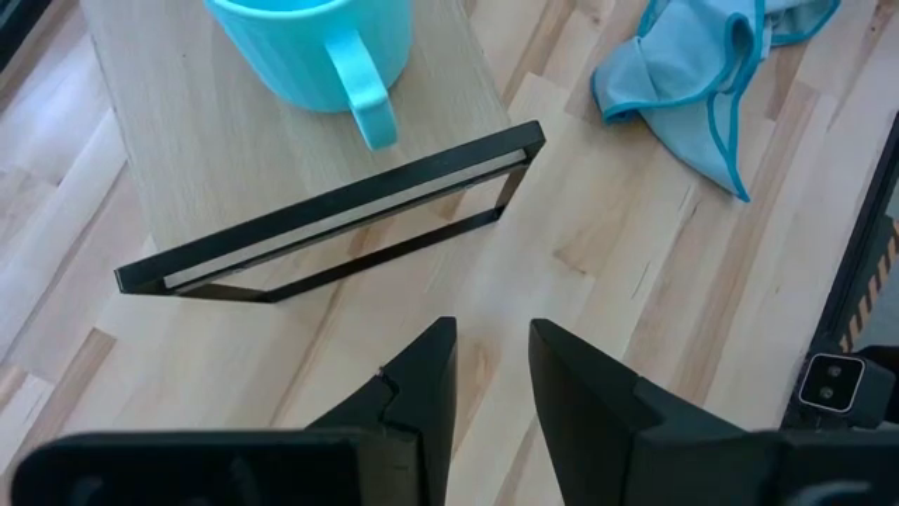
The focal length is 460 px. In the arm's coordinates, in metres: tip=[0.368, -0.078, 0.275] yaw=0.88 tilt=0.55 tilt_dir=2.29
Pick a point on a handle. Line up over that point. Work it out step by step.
Handle: pixel (347, 51)
Spot straight below the gripper: (436, 344)
Error right in the image: about -0.044 m
Error up in the image: about 0.103 m
Image right, in the arm's axes = (cos(yaw), sin(yaw)) = (cos(0.88), sin(0.88)) = (0.637, 0.771)
Image up, in the arm's axes = (-sin(yaw), cos(yaw)) = (-0.771, 0.637)
Move = error right * image right + error up * image up = -0.044 * (0.637, 0.771) + 0.103 * (-0.771, 0.637) = (-0.107, 0.032) m
Goal = tip + move = (0.368, -0.078) + (-0.107, 0.032) = (0.261, -0.046) m
Length of the move = sqrt((-0.107)^2 + 0.032^2) = 0.112 m
Already lined up (within 0.02 m)? 0.112 >= 0.02, so no
